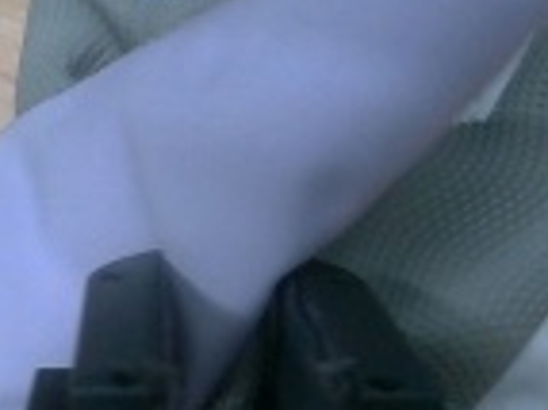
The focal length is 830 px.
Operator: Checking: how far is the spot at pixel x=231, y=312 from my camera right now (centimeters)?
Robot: 10 cm.
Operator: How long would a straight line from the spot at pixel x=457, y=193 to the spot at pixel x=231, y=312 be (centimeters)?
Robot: 3 cm.
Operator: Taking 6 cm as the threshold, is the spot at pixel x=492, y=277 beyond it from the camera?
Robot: Yes.
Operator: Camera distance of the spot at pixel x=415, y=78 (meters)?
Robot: 0.09 m.
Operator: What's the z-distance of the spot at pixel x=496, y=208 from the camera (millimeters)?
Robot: 110 mm.
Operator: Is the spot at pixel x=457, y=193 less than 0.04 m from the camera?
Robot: No.
